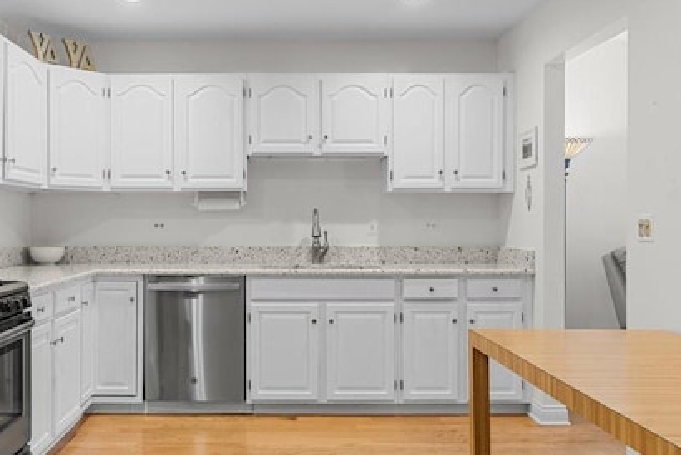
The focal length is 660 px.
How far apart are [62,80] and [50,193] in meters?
0.96

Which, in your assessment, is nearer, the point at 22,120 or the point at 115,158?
the point at 22,120

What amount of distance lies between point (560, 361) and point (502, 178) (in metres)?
2.60

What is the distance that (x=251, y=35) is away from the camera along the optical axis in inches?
182

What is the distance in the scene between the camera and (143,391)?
160 inches

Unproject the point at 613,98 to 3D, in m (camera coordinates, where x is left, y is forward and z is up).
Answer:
(-2.25, 5.74, 1.07)

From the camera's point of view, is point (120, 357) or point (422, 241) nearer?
point (120, 357)

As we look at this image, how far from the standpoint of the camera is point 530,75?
14.3 feet

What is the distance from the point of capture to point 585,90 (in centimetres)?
585

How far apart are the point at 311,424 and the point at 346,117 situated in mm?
2034

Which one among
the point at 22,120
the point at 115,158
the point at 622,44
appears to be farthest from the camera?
the point at 622,44

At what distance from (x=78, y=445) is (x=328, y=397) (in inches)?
60.4

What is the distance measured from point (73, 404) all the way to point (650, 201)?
10.1 ft

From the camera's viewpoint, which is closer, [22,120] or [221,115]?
[22,120]

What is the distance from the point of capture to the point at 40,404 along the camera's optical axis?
3035mm

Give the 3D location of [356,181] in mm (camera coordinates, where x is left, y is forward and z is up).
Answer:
(-108, 4877, 335)

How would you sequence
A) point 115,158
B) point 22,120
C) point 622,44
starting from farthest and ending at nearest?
1. point 622,44
2. point 115,158
3. point 22,120

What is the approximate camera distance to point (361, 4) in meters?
4.02

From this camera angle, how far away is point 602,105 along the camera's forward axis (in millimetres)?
5804

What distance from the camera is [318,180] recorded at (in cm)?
485

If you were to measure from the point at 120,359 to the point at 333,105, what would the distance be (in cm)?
219

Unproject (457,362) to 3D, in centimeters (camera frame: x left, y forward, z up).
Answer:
(-73, 428, -86)

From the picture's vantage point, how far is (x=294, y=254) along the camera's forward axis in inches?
190
